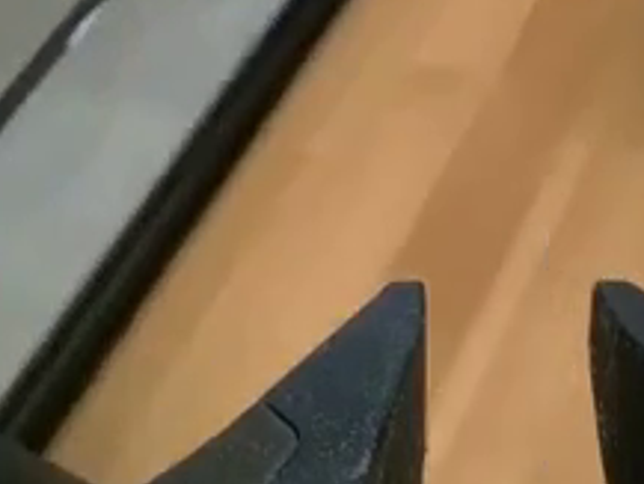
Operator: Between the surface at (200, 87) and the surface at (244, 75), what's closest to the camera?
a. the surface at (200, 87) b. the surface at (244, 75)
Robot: b
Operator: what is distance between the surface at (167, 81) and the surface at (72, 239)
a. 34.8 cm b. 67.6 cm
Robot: a
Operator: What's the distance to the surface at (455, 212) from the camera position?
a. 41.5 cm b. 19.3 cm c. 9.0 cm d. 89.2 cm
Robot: a
